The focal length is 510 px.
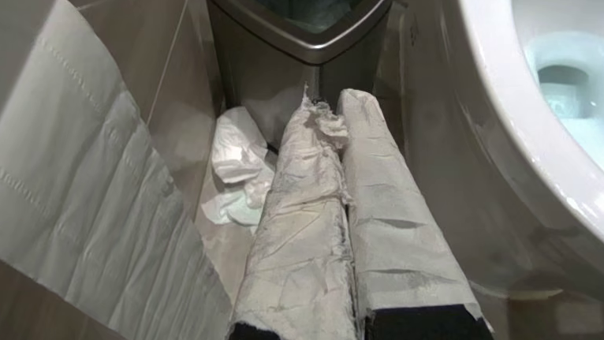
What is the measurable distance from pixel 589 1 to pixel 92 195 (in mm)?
614

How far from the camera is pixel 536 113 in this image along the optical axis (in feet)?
1.359

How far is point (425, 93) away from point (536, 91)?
1.274ft

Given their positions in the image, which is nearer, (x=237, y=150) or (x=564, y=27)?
(x=564, y=27)

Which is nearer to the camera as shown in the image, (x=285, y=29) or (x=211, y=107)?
(x=285, y=29)

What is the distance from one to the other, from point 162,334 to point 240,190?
1.428ft

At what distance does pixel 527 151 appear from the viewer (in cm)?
39.5

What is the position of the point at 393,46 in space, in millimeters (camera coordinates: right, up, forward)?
(183, 248, 1020)

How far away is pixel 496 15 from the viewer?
46.4 centimetres

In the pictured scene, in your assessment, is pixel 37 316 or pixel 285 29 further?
pixel 285 29

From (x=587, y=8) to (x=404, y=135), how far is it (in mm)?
362

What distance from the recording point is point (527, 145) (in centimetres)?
39.7

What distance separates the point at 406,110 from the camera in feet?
3.004

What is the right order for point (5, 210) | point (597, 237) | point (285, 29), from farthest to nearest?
1. point (285, 29)
2. point (597, 237)
3. point (5, 210)

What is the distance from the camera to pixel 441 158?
28.53 inches

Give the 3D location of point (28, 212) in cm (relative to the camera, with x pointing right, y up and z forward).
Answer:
(-10.5, -1.6, 19.4)

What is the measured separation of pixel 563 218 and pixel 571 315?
19.18 inches

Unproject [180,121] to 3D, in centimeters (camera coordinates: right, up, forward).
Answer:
(-16.4, 6.5, 68.5)

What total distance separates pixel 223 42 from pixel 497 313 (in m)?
0.566

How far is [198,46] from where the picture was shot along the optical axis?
738mm

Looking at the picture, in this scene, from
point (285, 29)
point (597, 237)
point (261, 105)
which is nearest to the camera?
point (597, 237)

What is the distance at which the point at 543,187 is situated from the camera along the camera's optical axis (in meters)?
0.387

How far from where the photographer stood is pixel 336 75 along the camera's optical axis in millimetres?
656
